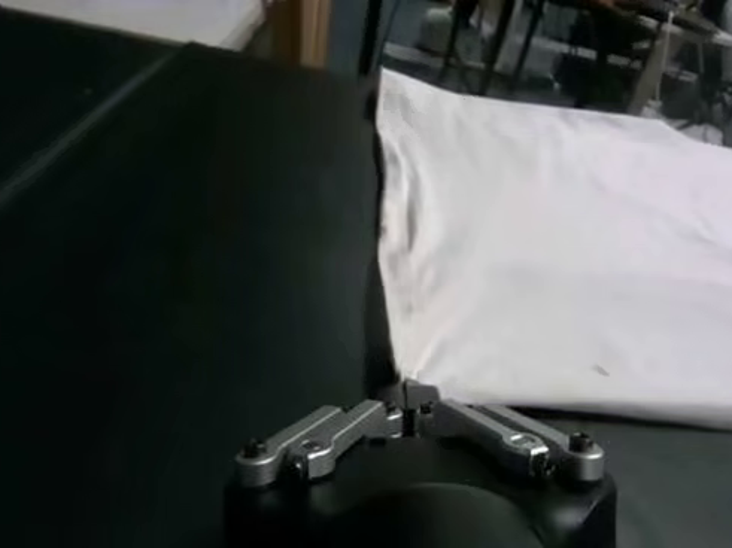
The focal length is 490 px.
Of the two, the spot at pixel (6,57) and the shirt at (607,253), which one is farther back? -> As for the spot at pixel (6,57) and the shirt at (607,253), the farther away is the spot at pixel (6,57).
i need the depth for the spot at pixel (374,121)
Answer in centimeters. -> Measured from the camera, the spot at pixel (374,121) is 46.6 centimeters away.
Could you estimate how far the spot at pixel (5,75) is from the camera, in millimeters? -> The spot at pixel (5,75) lies at roughly 404 millimeters from the camera.
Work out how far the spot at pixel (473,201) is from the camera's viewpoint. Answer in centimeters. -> The z-distance from the camera to the spot at pixel (473,201) is 38.0 centimeters.
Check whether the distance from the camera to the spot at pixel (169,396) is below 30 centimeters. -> yes
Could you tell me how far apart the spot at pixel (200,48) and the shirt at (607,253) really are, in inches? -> The Euclidean distance from the spot at pixel (200,48) to the shirt at (607,253) measures 18.0 inches.
